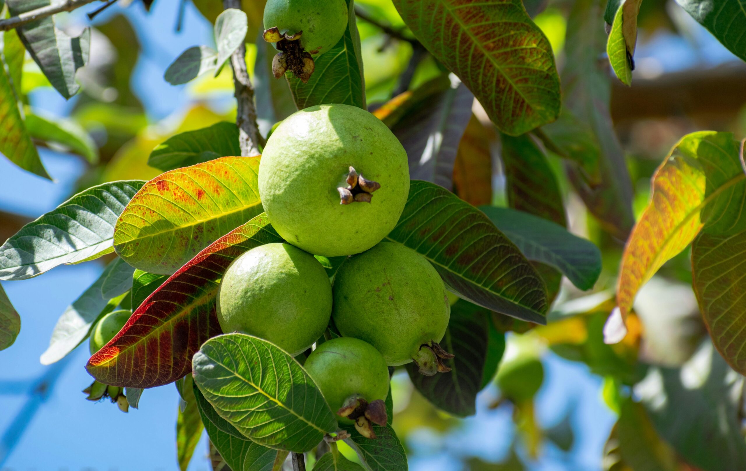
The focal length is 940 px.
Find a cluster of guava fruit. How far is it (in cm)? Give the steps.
Location: (375, 276)
Opposite edges: (316, 106), (369, 437)
Apparent span = √((369 - 316)² + (437 - 106)²) = 335 px
Actual span ≈ 13.1 cm
Depth = focal length · actual span / apparent span = 940 · 13.1 / 335 = 36.8 cm
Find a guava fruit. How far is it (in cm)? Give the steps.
Location: (330, 173)
Opposite edges: (309, 107), (357, 252)
Apparent span = √((357 - 309)² + (252 - 107)²) = 153 px
Actual span ≈ 5.9 cm
Depth = focal length · actual span / apparent span = 940 · 5.9 / 153 = 36.2 cm
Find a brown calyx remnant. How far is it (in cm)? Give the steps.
Location: (289, 55)
Opposite edges: (269, 28), (307, 81)
Apparent span = √((307 - 269)² + (81 - 28)²) = 65 px
Actual span ≈ 2.8 cm
Depth = focal length · actual span / apparent span = 940 · 2.8 / 65 = 40.5 cm
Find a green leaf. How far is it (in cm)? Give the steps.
Location: (470, 253)
Opposite edges: (407, 201), (545, 319)
Apparent span = √((545 - 407)² + (319 - 201)²) = 182 px
Actual span ≈ 8.3 cm
Depth = focal length · actual span / apparent span = 940 · 8.3 / 182 = 42.9 cm
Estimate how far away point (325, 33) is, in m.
0.400
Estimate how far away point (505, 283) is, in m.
0.438
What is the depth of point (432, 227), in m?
0.424
